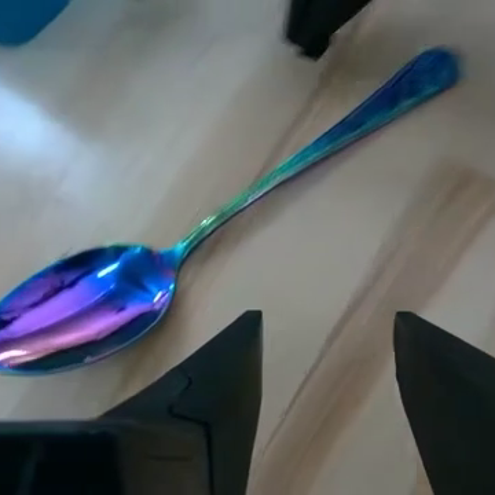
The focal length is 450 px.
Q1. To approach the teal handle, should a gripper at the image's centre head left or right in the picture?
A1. Right

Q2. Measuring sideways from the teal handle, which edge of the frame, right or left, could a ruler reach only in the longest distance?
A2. Left

